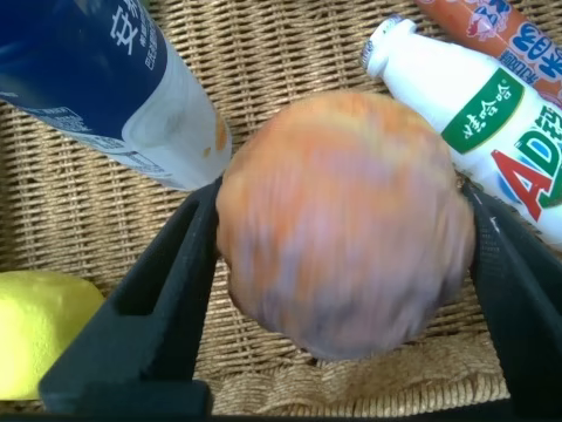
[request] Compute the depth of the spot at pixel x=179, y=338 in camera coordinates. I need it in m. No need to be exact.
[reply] ~0.08 meters.
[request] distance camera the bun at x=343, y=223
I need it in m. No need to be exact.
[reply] ~0.08 meters.
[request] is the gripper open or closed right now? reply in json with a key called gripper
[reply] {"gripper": "closed around an object"}
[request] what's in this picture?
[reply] a round, brownish bun-like item sits between two dark gripper fingers above a woven tan surface, with a blue and white container, a white bottle with a green label, an orange wrapper and something yellow around it.
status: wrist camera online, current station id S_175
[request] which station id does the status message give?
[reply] the station id is S_175.
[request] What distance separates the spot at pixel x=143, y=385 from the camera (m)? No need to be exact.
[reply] ~0.06 meters.
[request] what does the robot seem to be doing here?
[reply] it seems to be grasping or picking up a round, bun-like item.
